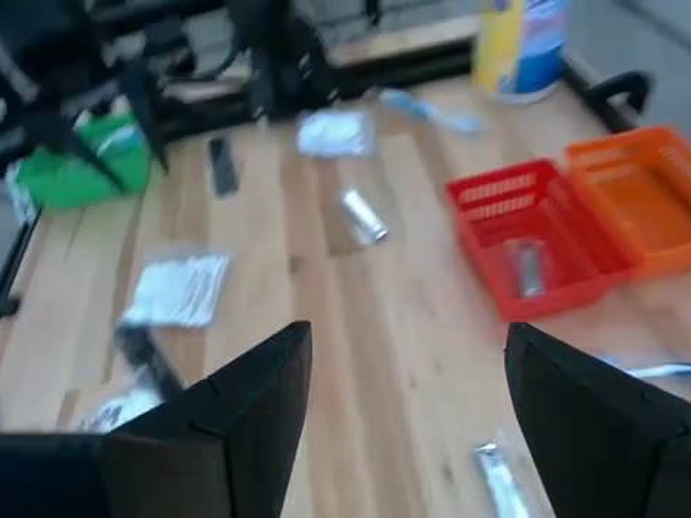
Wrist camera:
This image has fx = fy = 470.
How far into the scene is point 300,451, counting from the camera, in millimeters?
370
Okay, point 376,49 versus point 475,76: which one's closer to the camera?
point 475,76
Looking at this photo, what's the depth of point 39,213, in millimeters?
629
